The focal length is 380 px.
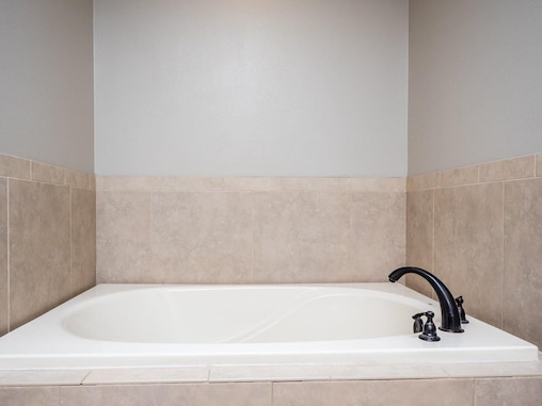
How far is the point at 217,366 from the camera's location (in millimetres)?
948

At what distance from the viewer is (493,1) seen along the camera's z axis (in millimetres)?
1426

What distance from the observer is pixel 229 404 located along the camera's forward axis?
34.2 inches

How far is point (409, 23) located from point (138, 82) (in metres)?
1.50

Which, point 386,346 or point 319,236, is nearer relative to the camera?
point 386,346

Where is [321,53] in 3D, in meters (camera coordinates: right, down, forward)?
(0.27, -0.81, 2.11)

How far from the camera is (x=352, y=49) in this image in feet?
6.99

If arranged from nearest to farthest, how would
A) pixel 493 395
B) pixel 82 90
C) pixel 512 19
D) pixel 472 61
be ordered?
1. pixel 493 395
2. pixel 512 19
3. pixel 472 61
4. pixel 82 90

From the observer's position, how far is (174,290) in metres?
1.83

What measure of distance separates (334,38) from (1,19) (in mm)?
1528

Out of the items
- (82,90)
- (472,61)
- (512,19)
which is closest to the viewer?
(512,19)

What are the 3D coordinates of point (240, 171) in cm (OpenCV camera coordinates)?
(-17, -17, 206)

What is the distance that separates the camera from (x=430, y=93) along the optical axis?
1.89m

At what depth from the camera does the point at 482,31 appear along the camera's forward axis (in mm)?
1485

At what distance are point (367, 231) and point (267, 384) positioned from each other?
1358 mm

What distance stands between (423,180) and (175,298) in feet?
4.46

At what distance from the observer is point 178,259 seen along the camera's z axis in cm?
200

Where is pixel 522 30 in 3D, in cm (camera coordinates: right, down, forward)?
(81, -55, 127)

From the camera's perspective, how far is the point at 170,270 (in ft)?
6.55

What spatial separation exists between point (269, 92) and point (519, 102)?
3.88ft

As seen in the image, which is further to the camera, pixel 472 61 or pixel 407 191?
pixel 407 191

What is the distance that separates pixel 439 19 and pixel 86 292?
82.2 inches
